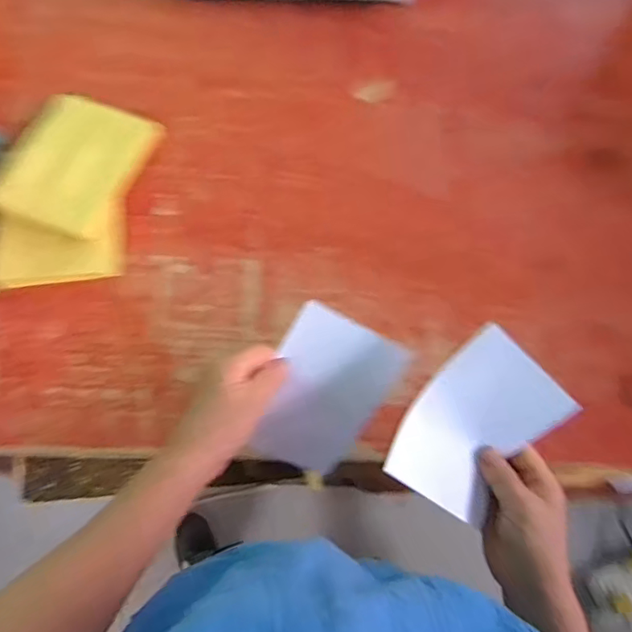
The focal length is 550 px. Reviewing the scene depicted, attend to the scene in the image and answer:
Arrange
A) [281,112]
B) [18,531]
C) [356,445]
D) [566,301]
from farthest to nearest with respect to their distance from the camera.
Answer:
[18,531] → [281,112] → [566,301] → [356,445]

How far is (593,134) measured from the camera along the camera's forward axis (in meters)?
0.67

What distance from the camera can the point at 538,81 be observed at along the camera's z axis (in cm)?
66.4

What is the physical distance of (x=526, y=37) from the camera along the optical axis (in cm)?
68.3

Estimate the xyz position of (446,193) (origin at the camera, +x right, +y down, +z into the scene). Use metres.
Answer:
(0.149, -0.139, 0.631)

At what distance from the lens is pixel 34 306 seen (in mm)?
570

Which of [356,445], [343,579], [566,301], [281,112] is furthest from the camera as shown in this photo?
[281,112]

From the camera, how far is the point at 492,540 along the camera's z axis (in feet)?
1.53

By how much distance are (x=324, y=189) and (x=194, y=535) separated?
3.145 feet

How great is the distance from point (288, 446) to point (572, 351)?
1.004 feet

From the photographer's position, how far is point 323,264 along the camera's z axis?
60.6 cm

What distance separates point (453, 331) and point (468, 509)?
7.37 inches

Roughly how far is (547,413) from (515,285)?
0.18 metres

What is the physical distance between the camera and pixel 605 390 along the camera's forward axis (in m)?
0.55

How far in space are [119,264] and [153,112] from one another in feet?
0.66

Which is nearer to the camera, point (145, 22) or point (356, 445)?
point (356, 445)

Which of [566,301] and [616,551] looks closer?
[566,301]

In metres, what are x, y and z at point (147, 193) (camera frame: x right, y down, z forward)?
(-0.187, -0.136, 0.614)

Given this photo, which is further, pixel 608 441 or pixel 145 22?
pixel 145 22

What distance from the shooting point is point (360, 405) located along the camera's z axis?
51.4 centimetres

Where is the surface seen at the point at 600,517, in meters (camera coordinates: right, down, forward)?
(0.706, 0.500, 1.355)

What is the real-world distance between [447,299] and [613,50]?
1.400ft

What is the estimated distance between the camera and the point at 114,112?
2.032ft
